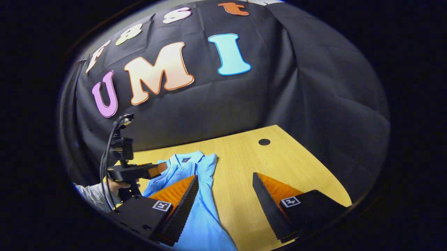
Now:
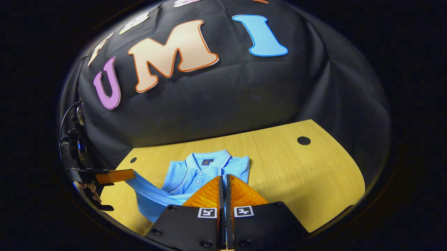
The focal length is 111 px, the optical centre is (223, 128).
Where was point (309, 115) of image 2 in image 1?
[275, 121]
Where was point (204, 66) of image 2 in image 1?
[183, 85]
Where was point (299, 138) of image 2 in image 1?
[260, 140]
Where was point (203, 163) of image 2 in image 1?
[183, 160]
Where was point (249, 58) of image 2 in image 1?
[218, 77]
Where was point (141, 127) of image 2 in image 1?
[134, 133]
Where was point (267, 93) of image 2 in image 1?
[233, 105]
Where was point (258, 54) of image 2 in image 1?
[224, 74]
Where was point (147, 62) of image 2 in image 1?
[140, 79]
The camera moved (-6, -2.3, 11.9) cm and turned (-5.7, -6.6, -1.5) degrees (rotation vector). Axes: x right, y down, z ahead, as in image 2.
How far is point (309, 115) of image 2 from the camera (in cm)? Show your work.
Same point in image 1: (275, 121)
Lens distortion: too large to triangulate
Depth: about 46.5 cm
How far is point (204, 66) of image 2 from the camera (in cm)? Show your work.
Same point in image 1: (183, 85)
Lens distortion: too large to triangulate
Depth: about 33.6 cm
